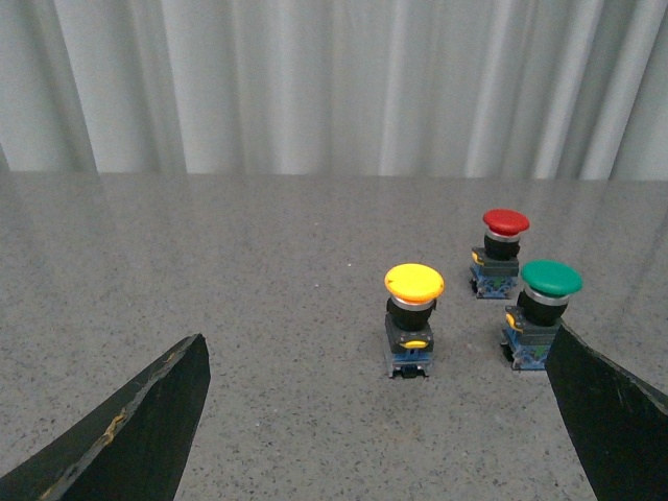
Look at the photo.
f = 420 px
Input: How far is the yellow button located at (412, 320) from where the picture was taken?
Output: 27.5 cm
Input: Looking at this photo, is the spot at pixel (149, 266) or the spot at pixel (121, 186) farther from where the picture was taken?
Output: the spot at pixel (121, 186)
Input: What's the depth to the spot at pixel (260, 309)?
Output: 36.7 cm
Input: I need to know: is the spot at pixel (351, 64) over 100 cm from the camera?
Output: no
Input: depth check: the spot at pixel (338, 308) vs the spot at pixel (557, 28), which is farther
Output: the spot at pixel (557, 28)
Input: For this image, determine the depth of the spot at pixel (338, 380).
Output: 29.6 cm
Input: How much is the distance from the yellow button located at (412, 320) to the spot at pixel (338, 308)?
Output: 10.5 cm
